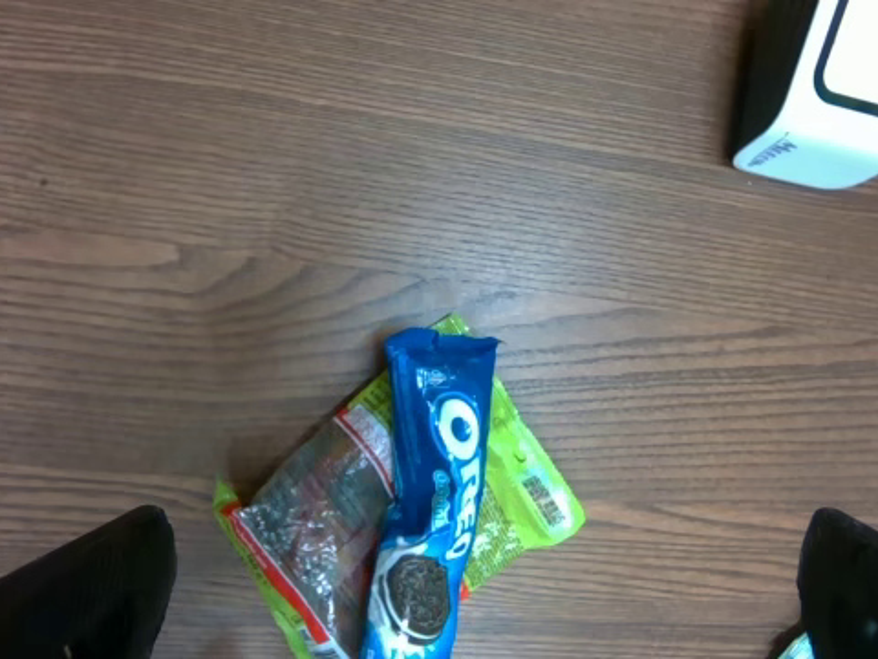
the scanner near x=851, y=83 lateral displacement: right: 203 mm
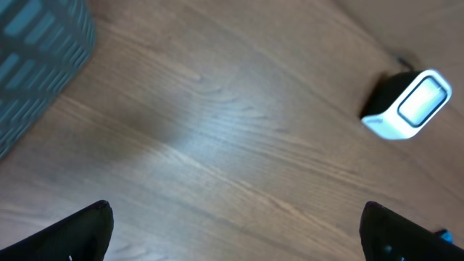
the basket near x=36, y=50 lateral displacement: left: 150 mm
